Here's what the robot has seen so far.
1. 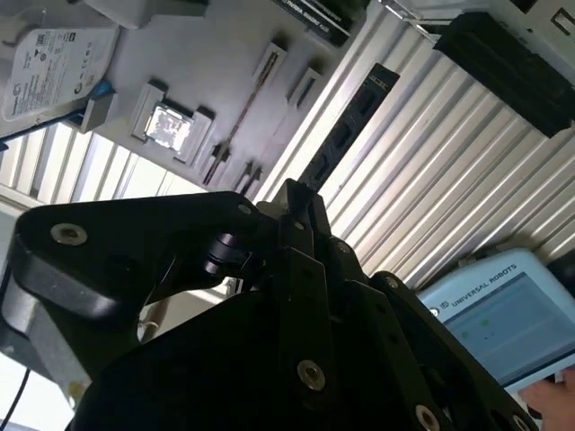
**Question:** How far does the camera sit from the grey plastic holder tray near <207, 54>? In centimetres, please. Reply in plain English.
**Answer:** About 30.1 cm.

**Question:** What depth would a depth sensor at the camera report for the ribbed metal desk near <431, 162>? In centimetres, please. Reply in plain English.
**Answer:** The ribbed metal desk near <431, 162> sits about 35.5 cm away.

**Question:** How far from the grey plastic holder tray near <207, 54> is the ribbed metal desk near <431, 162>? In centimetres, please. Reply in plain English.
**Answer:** Best guess: 23.5 cm.

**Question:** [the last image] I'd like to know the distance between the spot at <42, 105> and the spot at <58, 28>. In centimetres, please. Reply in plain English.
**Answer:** Roughly 5.4 cm in a straight line.

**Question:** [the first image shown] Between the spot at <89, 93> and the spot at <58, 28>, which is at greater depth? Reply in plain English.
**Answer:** The spot at <89, 93> is farther.

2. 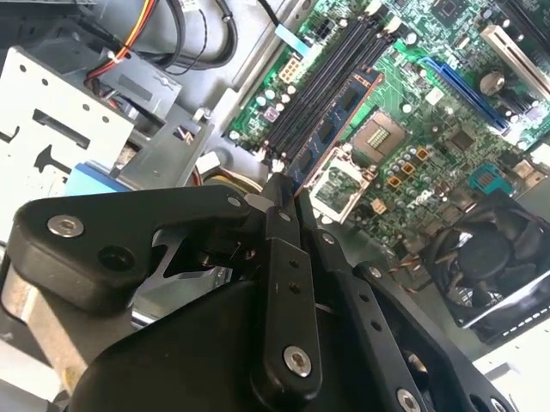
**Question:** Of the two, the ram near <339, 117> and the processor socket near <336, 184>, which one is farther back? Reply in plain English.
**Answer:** Probably the processor socket.

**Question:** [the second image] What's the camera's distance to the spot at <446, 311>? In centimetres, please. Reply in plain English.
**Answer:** Around 29.8 cm.

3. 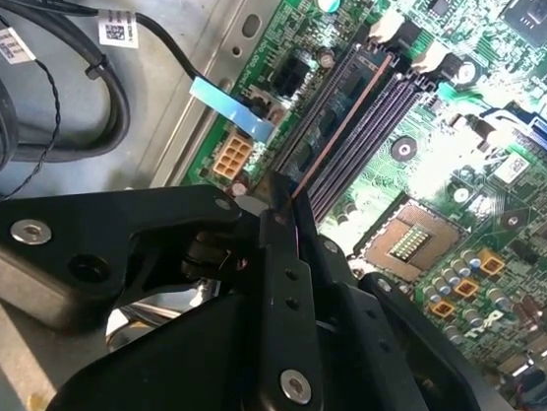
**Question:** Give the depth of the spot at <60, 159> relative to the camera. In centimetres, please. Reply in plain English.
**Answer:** About 17.7 cm from the camera.

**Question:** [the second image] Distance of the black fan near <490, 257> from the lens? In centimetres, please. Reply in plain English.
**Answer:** It's roughly 26.5 cm from the lens.

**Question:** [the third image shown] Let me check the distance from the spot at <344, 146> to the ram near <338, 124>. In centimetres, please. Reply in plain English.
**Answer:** My estimate is 1.0 cm.

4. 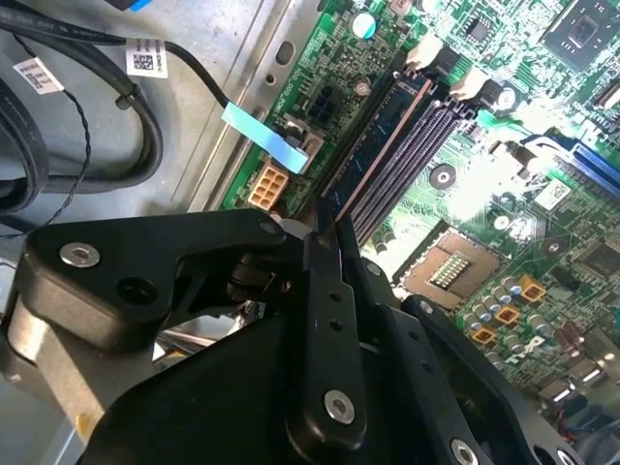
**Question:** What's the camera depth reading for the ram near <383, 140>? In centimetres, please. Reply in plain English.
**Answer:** Around 13.4 cm.

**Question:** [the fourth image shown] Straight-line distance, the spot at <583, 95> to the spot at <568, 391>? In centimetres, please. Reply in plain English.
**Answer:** approx 18.7 cm

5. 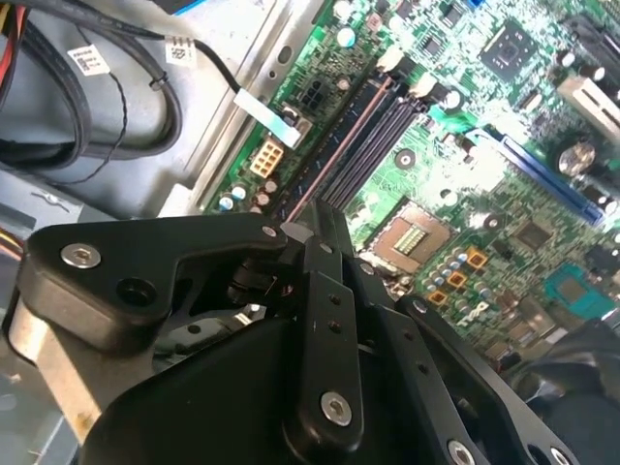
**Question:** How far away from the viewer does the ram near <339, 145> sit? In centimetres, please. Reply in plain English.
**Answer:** That's 17.7 cm.

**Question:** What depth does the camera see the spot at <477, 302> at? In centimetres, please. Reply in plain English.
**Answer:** About 27.2 cm.

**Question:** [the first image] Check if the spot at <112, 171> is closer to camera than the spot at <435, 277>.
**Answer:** yes

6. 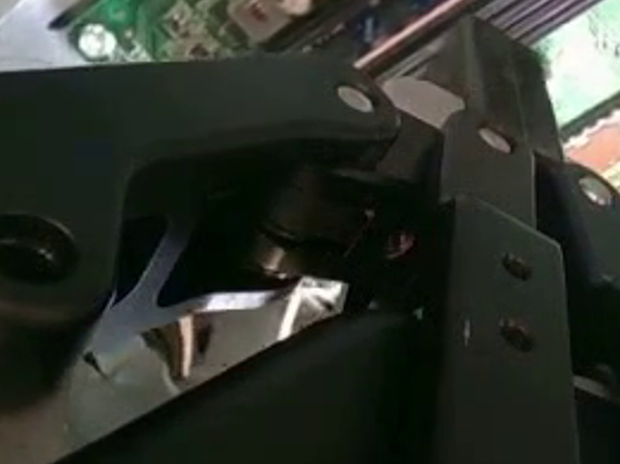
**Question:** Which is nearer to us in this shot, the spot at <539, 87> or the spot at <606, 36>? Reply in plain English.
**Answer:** The spot at <539, 87>.

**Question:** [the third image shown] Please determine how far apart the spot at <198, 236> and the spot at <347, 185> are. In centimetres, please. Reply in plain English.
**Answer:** The distance is about 9.5 cm.

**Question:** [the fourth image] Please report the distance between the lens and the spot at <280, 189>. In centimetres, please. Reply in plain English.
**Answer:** That's 15.9 cm.

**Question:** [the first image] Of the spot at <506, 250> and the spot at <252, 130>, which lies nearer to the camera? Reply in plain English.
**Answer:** The nearer one is the spot at <252, 130>.

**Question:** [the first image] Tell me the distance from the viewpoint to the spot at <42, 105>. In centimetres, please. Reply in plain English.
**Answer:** Its depth is about 24.0 cm.

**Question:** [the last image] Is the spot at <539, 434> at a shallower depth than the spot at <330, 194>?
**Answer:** yes

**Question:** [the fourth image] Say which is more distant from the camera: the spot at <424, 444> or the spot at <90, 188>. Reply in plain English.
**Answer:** Looks like the spot at <90, 188>.

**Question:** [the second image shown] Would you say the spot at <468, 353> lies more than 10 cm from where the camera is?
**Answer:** yes

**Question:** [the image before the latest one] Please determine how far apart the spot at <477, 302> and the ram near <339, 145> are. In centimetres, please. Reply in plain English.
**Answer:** My estimate is 16.9 cm.

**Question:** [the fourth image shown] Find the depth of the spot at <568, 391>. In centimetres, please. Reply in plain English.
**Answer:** Somewhere near 24.0 cm.

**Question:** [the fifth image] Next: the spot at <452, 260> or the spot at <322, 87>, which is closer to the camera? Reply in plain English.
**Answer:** That's the spot at <322, 87>.

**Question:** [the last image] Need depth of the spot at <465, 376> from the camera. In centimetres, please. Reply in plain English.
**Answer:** I'd estimate 7.5 cm.

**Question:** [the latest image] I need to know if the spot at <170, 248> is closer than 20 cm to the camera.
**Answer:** yes

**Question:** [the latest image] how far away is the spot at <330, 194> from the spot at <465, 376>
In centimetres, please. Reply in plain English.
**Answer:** Roughly 4.2 cm in a straight line.

